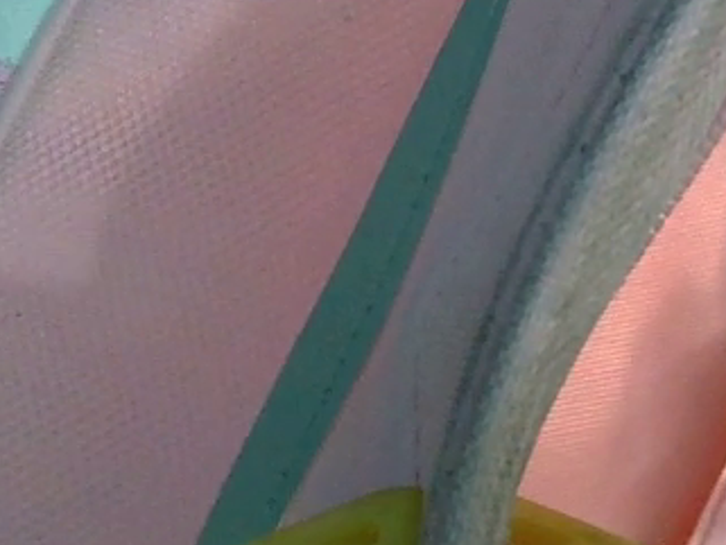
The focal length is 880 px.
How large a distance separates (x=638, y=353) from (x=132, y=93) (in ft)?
0.324

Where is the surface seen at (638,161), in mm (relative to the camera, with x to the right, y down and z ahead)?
(24, -9, 73)

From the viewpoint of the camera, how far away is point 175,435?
0.500 feet

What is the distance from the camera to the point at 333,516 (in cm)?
8.4

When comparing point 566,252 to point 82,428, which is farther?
point 82,428

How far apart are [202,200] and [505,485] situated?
0.319ft

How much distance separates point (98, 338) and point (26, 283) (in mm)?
16

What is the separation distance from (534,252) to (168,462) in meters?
0.097

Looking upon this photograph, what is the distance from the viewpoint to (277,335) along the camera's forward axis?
0.153 meters

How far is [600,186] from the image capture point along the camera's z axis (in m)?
0.072

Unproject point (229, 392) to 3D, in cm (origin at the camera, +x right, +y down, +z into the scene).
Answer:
(-2.2, 2.0, 15.3)

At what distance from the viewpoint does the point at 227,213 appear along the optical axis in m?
0.156

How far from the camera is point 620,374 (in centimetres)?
15.1

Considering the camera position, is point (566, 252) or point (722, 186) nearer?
point (566, 252)

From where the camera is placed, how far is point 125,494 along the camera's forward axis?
151mm

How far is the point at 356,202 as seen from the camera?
157 mm

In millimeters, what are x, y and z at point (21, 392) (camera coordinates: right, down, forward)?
(-57, 20, 155)

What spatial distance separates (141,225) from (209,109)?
23 millimetres

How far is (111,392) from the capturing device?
0.154 meters

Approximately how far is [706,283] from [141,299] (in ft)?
0.319
